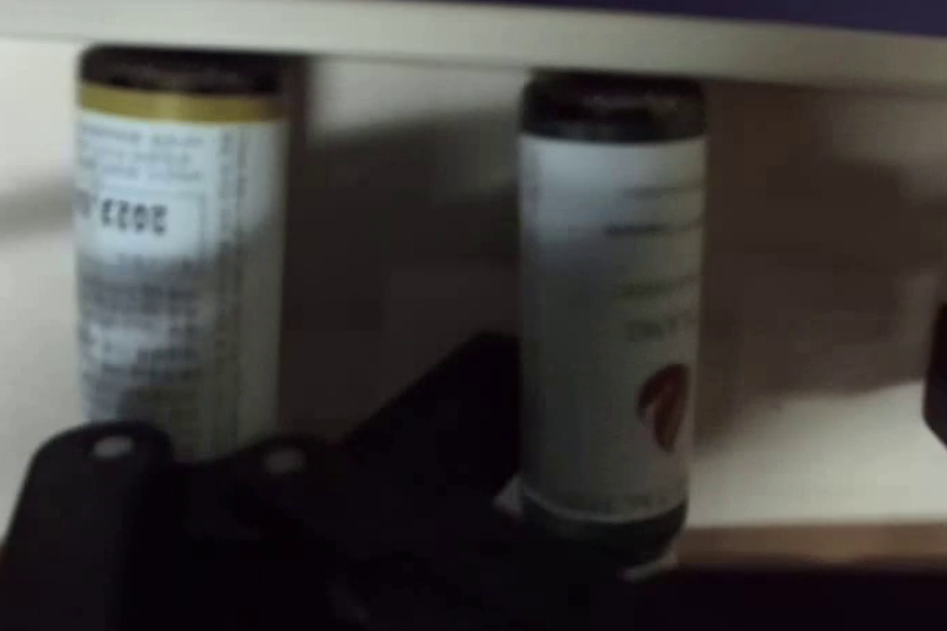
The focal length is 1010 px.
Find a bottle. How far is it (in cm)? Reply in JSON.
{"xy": [608, 305], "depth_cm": 13.1}
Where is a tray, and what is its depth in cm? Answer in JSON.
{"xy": [399, 32], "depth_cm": 11.5}
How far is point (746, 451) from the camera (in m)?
0.18
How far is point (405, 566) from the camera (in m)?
0.10
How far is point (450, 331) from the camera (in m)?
0.16
